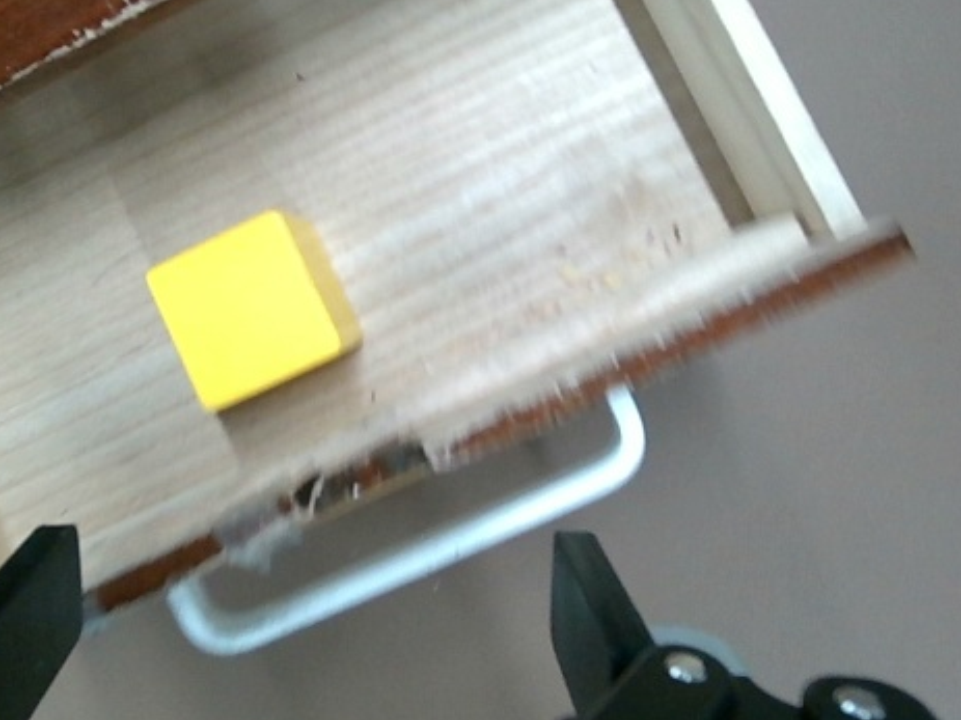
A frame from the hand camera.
If the image were rotated 180 degrees in its own plane, which side of the yellow block located at <252, 306> would the handle be on, right or left?
Left.
If this image were mirrored left-to-right, would the handle then be to the right or left of the yellow block located at <252, 306>?
Left.
